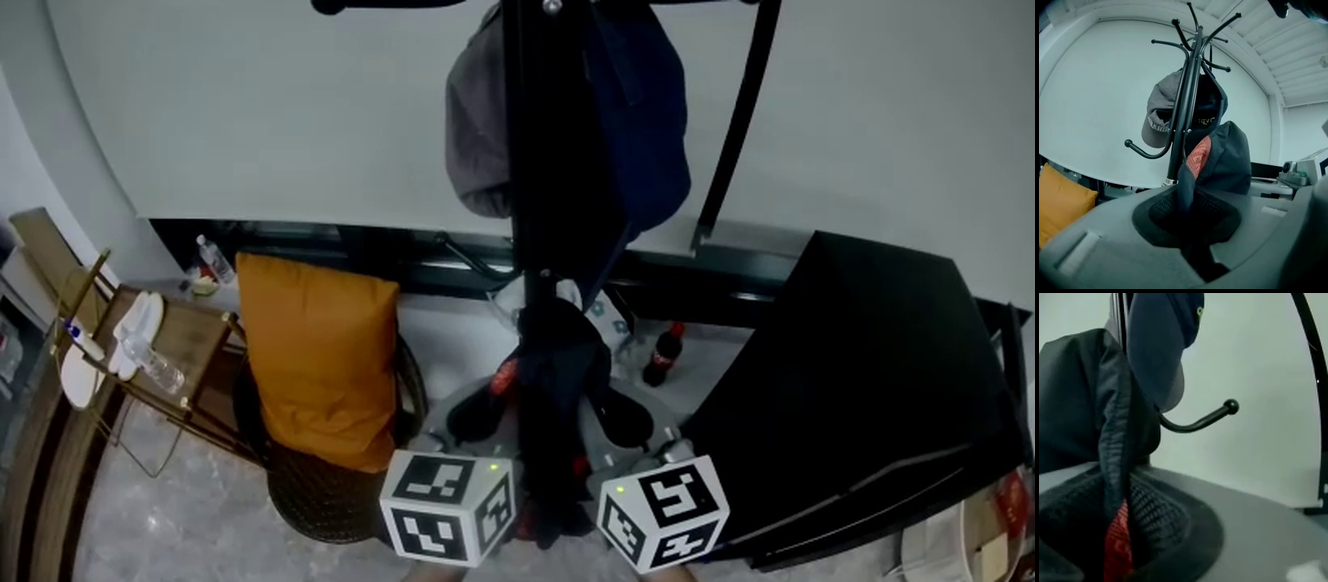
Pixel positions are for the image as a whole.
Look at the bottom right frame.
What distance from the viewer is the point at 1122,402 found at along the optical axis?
9.7cm

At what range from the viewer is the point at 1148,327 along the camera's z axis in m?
0.123

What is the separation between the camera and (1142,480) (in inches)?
3.77

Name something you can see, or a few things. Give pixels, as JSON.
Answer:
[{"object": "garment", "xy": [1063, 404]}, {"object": "red strip", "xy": [1116, 544]}]

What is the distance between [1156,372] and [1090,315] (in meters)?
0.854

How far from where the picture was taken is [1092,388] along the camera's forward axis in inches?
3.74

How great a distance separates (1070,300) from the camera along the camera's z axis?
70.2cm

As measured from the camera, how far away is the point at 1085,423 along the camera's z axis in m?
0.098

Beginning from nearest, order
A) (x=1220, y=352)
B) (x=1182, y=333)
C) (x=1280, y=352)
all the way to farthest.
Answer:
(x=1182, y=333), (x=1280, y=352), (x=1220, y=352)

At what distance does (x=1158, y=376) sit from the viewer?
0.498 feet

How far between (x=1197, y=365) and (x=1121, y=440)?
494mm

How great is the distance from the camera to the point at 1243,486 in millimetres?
552

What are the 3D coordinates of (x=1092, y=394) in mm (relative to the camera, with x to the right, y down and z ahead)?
(-54, -24, 96)

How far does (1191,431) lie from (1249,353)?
369 mm

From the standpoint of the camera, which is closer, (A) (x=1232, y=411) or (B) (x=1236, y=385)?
(A) (x=1232, y=411)

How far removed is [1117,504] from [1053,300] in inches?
57.86

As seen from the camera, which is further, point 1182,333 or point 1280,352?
point 1280,352

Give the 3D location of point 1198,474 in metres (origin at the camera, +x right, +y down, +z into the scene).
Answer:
(0.048, 0.112, 0.597)
